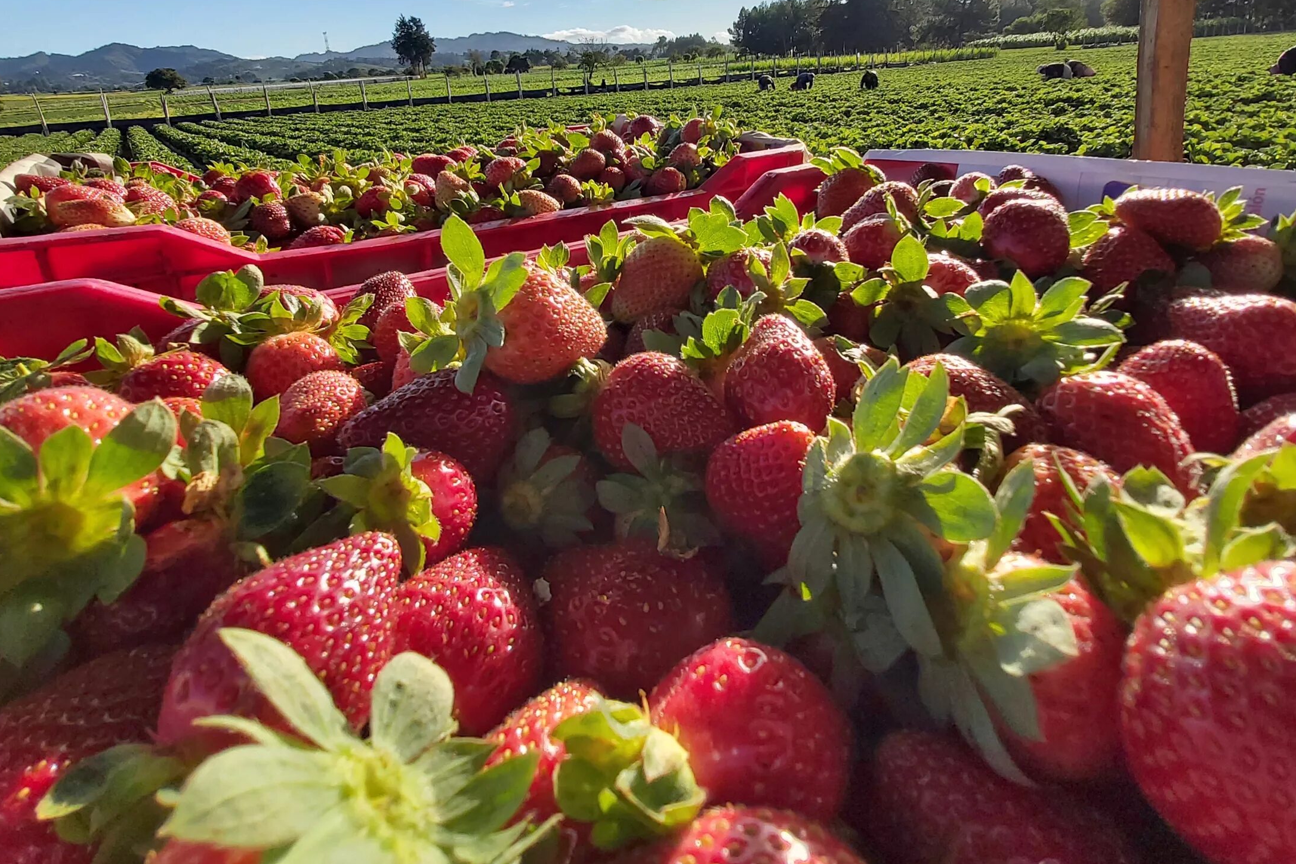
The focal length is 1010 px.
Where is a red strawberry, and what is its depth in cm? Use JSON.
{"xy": [298, 617], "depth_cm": 14.3}
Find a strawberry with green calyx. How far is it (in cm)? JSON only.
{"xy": [44, 524], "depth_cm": 14.8}
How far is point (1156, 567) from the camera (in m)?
0.149
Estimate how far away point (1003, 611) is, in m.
0.146
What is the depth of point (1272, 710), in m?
0.136
